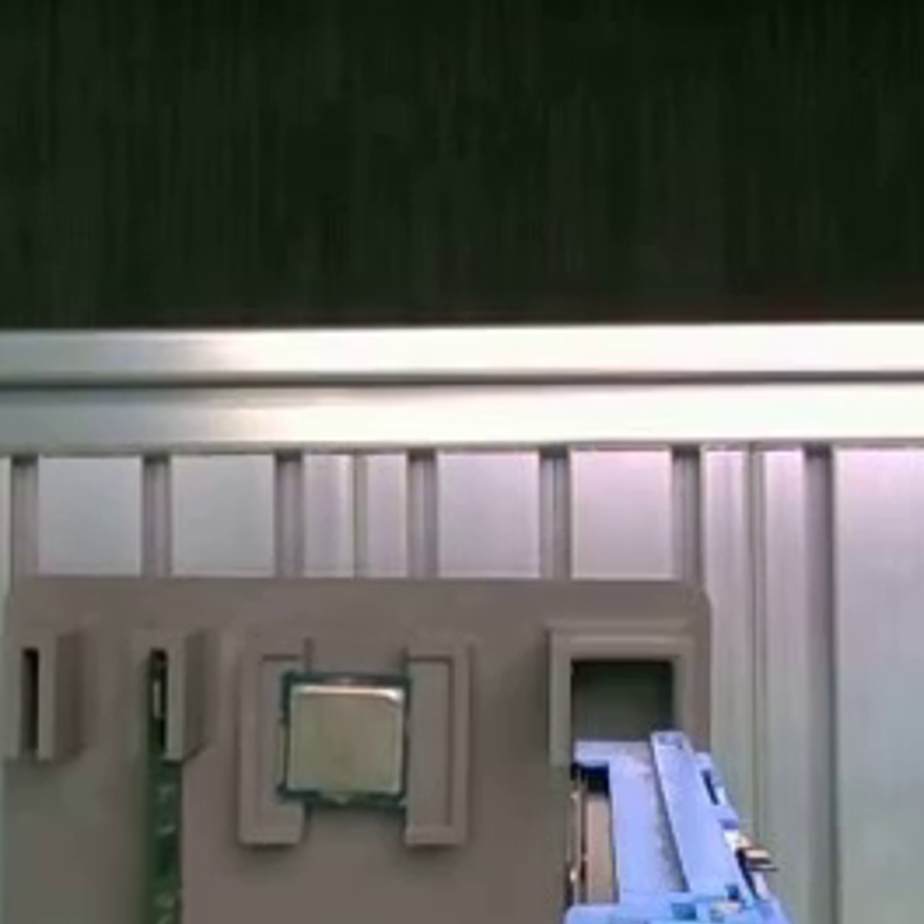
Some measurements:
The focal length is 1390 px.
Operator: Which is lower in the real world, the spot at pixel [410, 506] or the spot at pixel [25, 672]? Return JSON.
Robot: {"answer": "spot at pixel [410, 506]"}
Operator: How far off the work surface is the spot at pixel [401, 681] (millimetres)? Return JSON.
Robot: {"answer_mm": 18}
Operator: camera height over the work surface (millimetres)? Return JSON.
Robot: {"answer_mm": 416}
